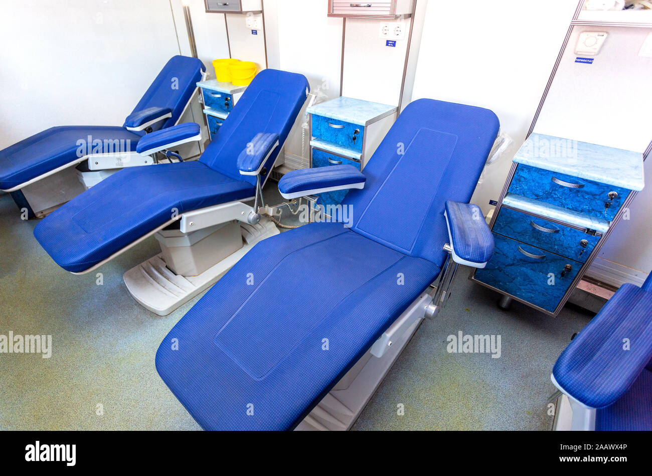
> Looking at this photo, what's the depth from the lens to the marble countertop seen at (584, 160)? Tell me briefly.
About 1.48 m from the camera.
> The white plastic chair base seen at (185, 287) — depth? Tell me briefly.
Estimated at 1.86 m.
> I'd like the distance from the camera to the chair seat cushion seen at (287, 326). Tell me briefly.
About 1.17 m.
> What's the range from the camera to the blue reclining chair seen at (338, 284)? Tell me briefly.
Roughly 1.26 m from the viewpoint.
